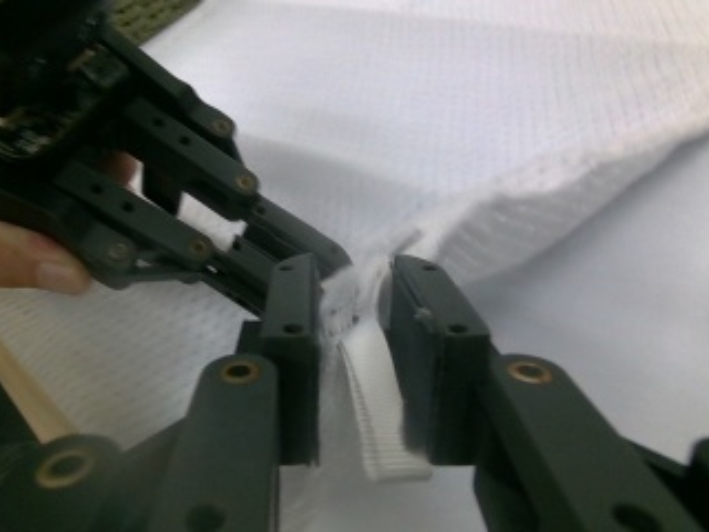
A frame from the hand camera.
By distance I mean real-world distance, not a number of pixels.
The vector from the point at (x=645, y=187) to the point at (x=555, y=36) has a length of twelve centimetres.
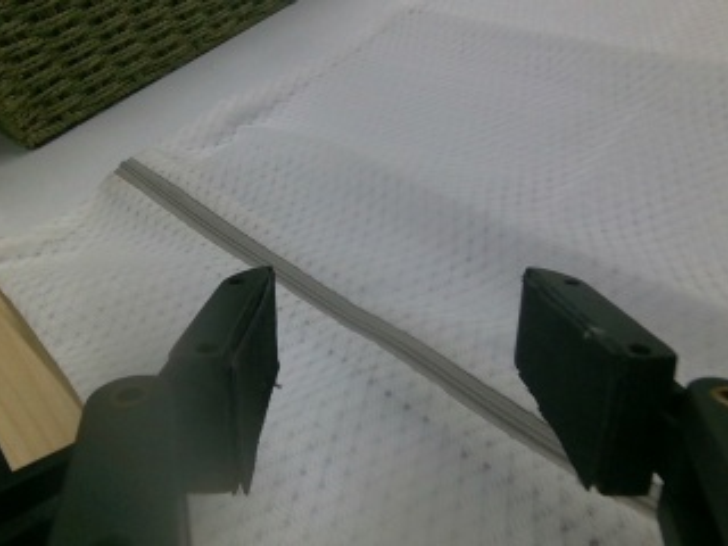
The vector from the point at (x=326, y=481) to the point at (x=87, y=105) has a length of thirty-one centimetres.
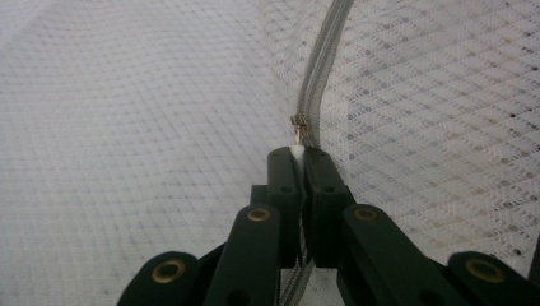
The vector from the point at (x=103, y=45) to the point at (x=325, y=17) has a length of fifteen centimetres.
